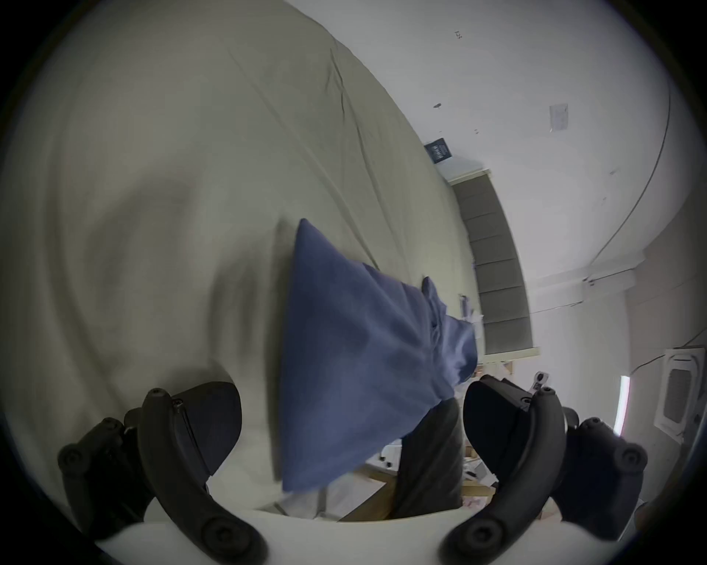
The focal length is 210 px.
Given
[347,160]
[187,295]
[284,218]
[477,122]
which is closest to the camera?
[187,295]

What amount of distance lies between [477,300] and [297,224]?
3.568ft

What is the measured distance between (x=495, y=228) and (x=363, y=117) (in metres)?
1.11

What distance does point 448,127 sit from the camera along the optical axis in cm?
90.0

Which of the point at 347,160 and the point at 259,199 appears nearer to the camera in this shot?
the point at 259,199

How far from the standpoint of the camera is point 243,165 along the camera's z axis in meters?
0.10

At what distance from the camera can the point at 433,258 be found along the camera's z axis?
1.333 ft

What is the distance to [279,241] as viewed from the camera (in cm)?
11.4

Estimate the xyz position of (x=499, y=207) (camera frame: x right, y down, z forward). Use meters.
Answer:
(0.889, -0.465, 1.029)

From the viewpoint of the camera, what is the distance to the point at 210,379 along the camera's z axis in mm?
69

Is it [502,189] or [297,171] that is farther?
[502,189]

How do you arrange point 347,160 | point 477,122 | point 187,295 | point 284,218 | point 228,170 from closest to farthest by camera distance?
point 187,295 → point 228,170 → point 284,218 → point 347,160 → point 477,122

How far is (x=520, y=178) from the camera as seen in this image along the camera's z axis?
3.835ft

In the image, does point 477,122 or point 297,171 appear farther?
point 477,122

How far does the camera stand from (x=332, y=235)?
0.502ft

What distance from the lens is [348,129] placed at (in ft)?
0.70

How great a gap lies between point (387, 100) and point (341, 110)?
0.45 metres

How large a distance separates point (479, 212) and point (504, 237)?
226 mm

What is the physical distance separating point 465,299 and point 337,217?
2.409 feet

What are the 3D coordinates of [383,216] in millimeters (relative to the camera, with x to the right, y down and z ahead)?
(35, -79, 237)

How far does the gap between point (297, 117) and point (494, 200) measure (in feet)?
4.45

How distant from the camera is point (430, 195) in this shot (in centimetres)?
53.9

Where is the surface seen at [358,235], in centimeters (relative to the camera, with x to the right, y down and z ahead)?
(0.4, -4.2, 18.1)
